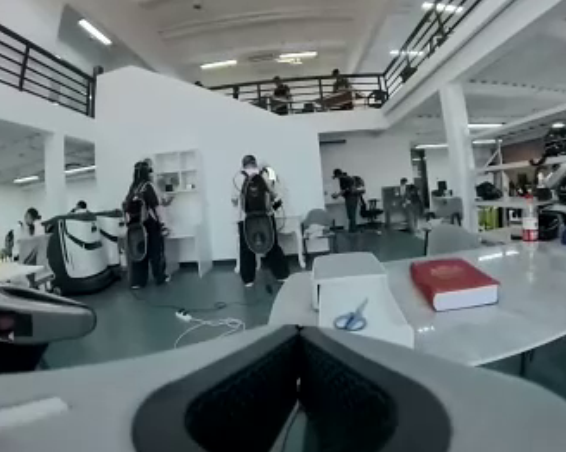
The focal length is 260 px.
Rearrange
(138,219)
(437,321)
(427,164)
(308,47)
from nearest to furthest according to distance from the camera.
(437,321), (138,219), (427,164), (308,47)

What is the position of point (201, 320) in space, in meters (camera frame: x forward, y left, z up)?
(2.349, 0.761, -0.875)

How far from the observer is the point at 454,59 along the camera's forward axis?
2445 mm

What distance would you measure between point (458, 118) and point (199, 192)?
3850 mm

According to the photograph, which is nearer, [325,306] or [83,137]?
[325,306]

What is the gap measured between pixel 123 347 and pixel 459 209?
3.786 meters

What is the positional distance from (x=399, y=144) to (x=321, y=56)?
4081 millimetres

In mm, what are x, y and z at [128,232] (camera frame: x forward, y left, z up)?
(3371, 2126, -112)

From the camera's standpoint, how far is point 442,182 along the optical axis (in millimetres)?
5869

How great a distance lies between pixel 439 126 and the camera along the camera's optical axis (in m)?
5.395

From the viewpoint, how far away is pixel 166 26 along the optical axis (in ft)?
18.738

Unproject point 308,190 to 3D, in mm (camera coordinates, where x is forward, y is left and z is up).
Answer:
(3952, -380, 541)

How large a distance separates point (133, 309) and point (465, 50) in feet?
15.612

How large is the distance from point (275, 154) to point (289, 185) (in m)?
0.525

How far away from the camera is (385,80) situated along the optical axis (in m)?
5.018

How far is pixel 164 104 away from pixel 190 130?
66.2cm

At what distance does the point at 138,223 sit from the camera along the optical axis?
339.2 centimetres

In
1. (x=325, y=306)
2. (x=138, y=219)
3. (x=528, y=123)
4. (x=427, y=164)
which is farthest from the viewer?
(x=427, y=164)

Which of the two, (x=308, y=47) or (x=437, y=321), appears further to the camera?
(x=308, y=47)

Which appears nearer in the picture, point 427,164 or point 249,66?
point 427,164

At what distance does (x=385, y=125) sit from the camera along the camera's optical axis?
5.073 meters

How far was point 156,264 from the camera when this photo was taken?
138.39 inches

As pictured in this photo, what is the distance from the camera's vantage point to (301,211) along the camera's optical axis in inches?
157.09
